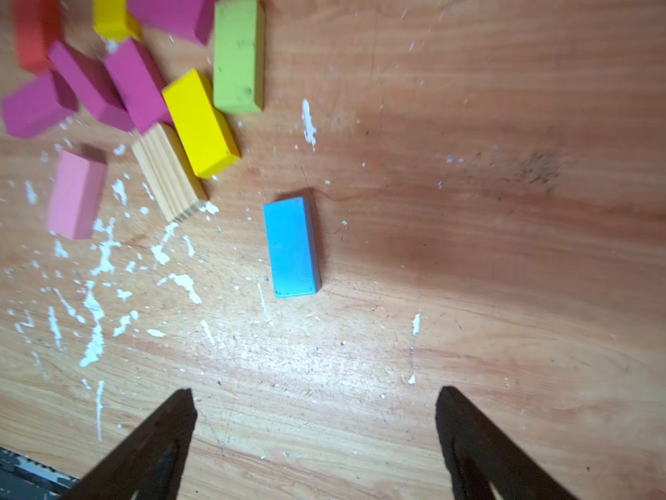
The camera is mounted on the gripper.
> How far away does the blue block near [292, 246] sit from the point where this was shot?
17.8 cm
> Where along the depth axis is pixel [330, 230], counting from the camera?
18.8 cm
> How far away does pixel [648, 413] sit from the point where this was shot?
16.2 cm
